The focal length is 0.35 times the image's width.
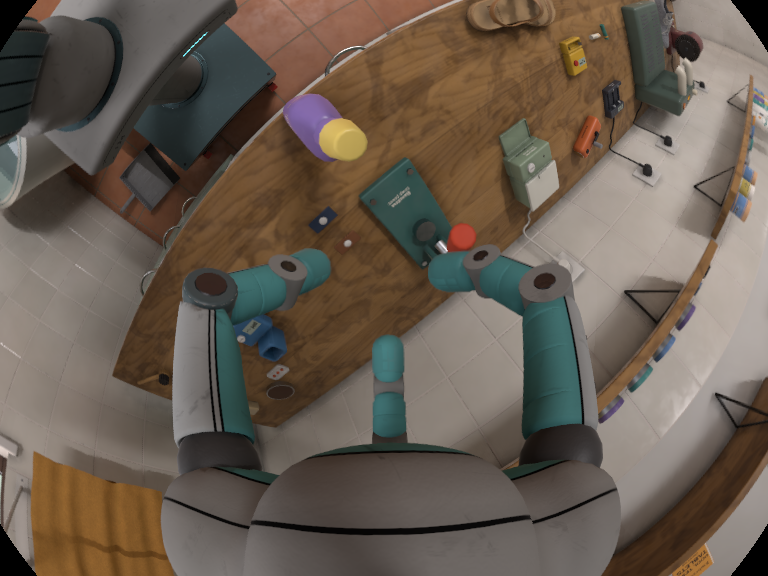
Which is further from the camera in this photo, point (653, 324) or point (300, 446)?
point (300, 446)

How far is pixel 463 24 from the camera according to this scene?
29.6cm

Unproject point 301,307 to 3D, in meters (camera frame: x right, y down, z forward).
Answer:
(-0.177, 0.042, 0.564)

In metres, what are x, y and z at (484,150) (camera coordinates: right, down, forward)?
(0.207, -0.283, 0.485)

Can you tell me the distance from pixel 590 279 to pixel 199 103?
4.127ft

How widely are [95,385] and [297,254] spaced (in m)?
0.92

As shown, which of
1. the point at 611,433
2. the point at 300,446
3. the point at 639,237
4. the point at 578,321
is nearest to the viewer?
the point at 578,321

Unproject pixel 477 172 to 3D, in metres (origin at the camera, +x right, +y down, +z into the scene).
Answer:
(0.197, -0.244, 0.514)

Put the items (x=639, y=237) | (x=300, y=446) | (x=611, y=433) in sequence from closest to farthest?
(x=611, y=433) → (x=639, y=237) → (x=300, y=446)

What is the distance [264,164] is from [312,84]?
82.2cm

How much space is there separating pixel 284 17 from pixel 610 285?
1.49 m

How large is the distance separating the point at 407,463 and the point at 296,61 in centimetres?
133.0

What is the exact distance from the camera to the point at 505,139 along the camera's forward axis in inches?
18.82

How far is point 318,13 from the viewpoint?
0.71m

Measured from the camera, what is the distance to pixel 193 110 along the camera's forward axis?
1.976 feet

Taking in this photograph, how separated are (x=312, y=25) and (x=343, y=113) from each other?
0.96 meters

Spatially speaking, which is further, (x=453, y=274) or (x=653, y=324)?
(x=653, y=324)

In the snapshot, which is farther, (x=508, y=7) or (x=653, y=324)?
(x=653, y=324)

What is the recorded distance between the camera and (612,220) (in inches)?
21.64

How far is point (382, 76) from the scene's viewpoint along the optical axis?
1.090ft

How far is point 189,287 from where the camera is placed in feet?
0.26

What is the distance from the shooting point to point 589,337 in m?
0.48

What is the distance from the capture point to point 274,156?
0.36 meters
